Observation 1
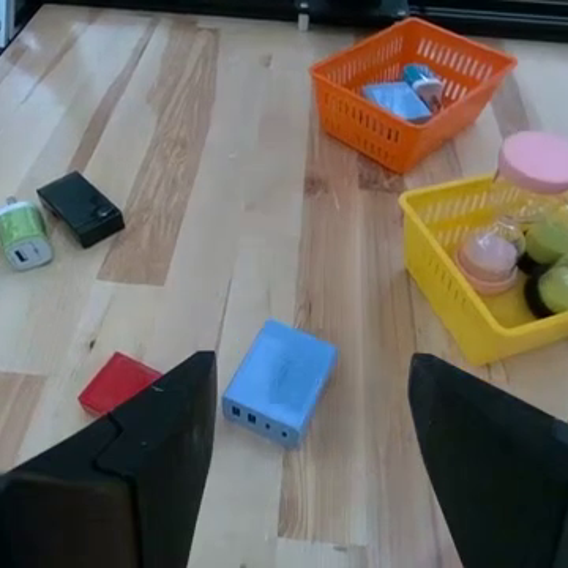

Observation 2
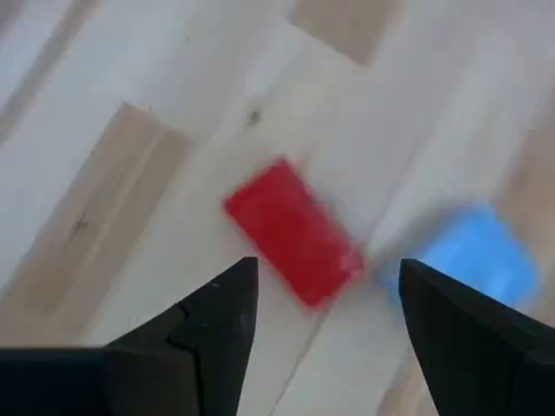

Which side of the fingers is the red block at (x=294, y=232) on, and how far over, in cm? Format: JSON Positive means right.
{"right_cm": -1.1}
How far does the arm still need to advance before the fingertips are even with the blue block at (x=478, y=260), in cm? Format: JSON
{"result_cm": 4.3}
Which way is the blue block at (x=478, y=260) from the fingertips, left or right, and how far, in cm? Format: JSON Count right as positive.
{"right_cm": 6.7}
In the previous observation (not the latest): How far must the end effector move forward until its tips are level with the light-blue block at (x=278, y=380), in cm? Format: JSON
{"result_cm": 13.9}
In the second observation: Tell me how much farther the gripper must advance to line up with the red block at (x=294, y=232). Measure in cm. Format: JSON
{"result_cm": 5.2}
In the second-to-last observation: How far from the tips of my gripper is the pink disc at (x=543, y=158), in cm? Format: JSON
{"result_cm": 23.4}
